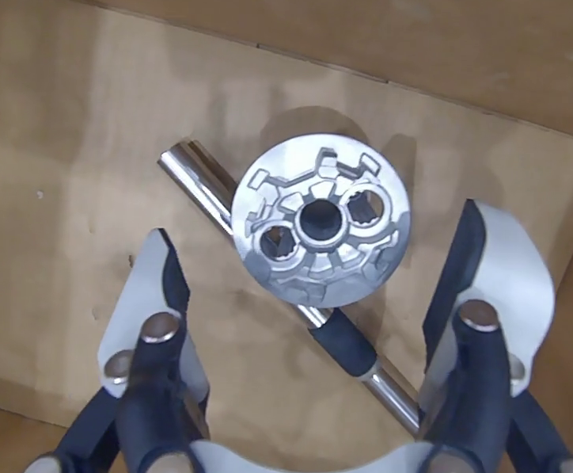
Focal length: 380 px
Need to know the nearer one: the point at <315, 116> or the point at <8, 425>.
point at <315, 116>

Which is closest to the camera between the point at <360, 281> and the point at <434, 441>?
point at <434, 441>

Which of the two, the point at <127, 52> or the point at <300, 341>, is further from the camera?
point at <300, 341>

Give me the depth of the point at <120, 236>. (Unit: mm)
188

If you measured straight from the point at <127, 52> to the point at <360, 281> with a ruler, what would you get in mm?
134

